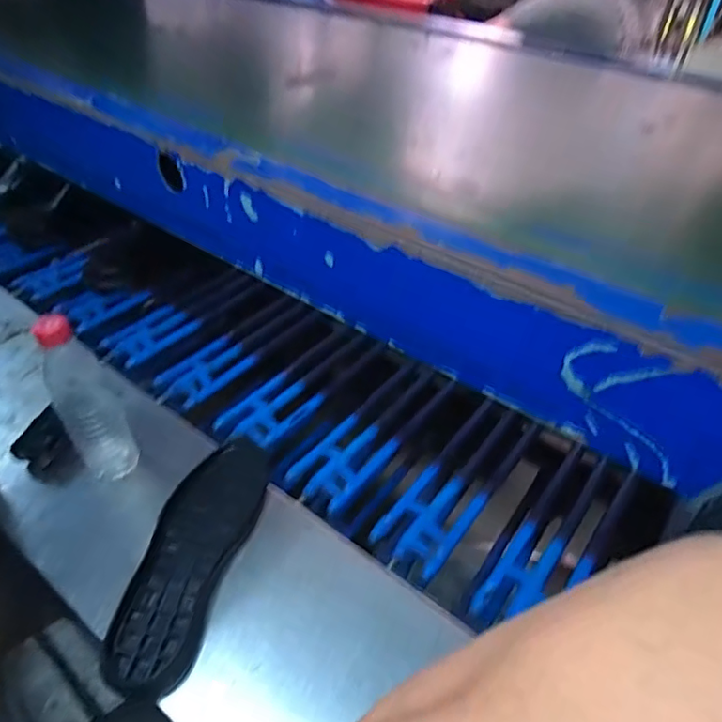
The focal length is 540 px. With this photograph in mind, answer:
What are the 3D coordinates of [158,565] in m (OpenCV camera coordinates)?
(-0.215, 0.217, 0.578)

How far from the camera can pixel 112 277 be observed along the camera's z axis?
3.300 ft

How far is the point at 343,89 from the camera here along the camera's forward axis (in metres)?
1.67

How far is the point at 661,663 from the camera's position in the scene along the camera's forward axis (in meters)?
0.11

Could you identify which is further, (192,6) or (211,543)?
(192,6)

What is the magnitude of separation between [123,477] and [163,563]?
150 mm

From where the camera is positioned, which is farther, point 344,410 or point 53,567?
point 344,410

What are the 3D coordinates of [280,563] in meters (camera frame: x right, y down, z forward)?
(-0.090, 0.227, 0.608)

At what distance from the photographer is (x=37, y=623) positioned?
47.58 inches

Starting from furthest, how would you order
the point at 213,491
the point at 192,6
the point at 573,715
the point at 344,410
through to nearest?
1. the point at 192,6
2. the point at 344,410
3. the point at 213,491
4. the point at 573,715

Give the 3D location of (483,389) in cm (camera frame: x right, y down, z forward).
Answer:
(7.2, 1.7, 31.9)

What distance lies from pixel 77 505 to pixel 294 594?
0.28 m

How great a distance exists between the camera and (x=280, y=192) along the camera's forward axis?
346 mm

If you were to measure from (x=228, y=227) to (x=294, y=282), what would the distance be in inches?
2.64

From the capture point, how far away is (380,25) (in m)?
1.51

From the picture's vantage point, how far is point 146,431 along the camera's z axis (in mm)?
714

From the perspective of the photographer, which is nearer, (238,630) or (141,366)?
(238,630)

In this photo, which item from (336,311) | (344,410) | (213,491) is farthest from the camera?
(344,410)

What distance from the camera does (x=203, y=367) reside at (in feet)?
2.89

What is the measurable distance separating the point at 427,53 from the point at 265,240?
1428 mm

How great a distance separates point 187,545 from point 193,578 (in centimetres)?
3.9

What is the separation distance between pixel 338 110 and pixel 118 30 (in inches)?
27.94

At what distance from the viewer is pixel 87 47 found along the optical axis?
1.17 m
